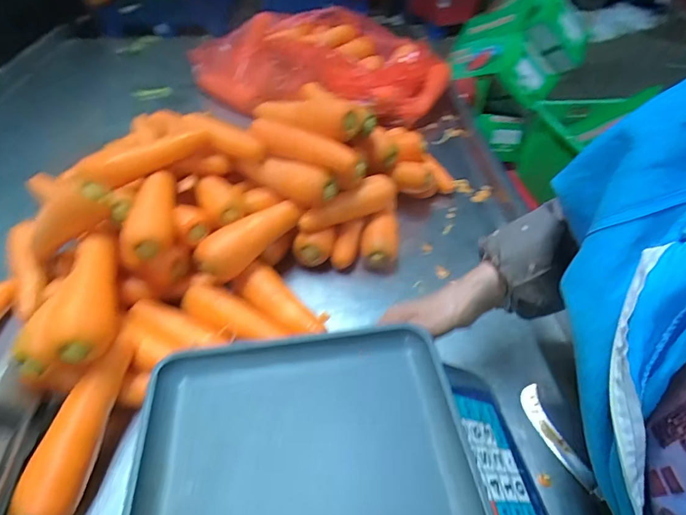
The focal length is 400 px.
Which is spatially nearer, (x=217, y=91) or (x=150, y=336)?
(x=150, y=336)

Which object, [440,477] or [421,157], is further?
[421,157]

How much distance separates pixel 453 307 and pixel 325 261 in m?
0.244

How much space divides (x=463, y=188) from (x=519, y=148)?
0.929 metres

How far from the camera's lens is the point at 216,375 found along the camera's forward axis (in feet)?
1.079

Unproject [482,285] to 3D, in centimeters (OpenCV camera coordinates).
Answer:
(13.3, 2.6, 37.7)

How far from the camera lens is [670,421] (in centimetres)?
23.6

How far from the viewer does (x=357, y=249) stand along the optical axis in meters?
0.560

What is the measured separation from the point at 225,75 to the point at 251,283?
1.911 ft

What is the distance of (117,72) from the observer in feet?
3.972

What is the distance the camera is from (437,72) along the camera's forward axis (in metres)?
0.864

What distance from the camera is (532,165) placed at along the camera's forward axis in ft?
4.563

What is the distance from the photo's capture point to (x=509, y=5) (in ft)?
4.170

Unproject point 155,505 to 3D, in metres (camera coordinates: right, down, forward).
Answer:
(-0.131, 0.172, 0.277)

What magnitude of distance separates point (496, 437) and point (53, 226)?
0.537 m

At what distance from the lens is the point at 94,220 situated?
478mm

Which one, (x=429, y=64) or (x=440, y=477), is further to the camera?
(x=429, y=64)

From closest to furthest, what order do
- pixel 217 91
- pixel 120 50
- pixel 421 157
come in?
pixel 421 157 → pixel 217 91 → pixel 120 50

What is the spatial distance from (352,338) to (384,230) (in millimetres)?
252

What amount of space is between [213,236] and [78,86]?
0.990m

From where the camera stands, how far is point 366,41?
91.1 cm

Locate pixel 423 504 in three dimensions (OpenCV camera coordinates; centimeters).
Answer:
(5.9, 18.0, 28.9)

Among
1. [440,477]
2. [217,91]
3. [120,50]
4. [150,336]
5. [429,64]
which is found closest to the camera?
[440,477]
